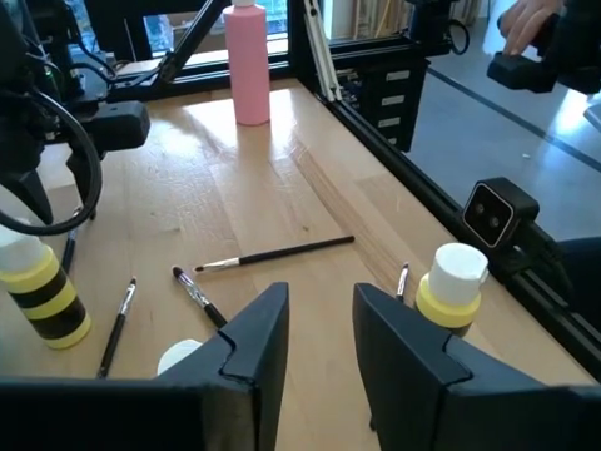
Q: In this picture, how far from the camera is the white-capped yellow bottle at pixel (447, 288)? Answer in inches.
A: 8 in.
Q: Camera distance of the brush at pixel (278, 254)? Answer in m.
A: 0.35 m.
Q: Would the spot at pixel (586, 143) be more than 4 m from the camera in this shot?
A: No.
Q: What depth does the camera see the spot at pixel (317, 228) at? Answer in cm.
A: 38 cm.
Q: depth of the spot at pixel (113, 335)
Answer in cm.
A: 28 cm.
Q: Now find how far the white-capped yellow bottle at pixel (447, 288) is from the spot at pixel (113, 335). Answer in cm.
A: 23 cm.
